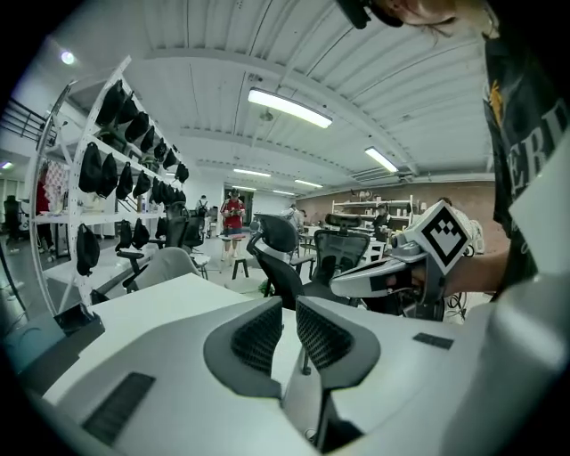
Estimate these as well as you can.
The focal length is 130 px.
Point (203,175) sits 4.4 metres from the camera.
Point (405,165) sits 2.8 metres from the camera.
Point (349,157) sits 3.3 metres from the camera.
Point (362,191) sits 4.2 metres from the camera.
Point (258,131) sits 2.3 metres from the camera.
